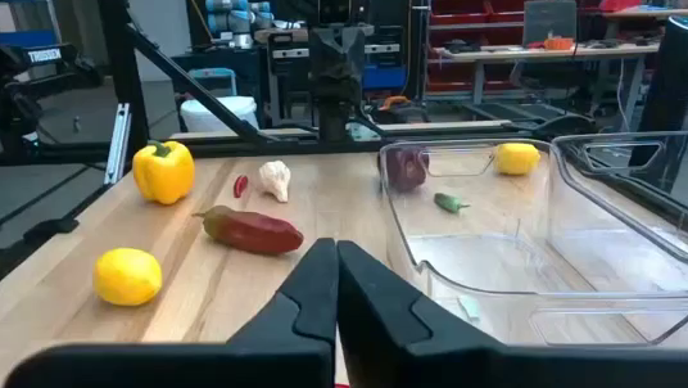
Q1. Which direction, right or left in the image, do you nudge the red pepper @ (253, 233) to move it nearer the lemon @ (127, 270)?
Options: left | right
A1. left

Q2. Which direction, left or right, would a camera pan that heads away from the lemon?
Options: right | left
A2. right

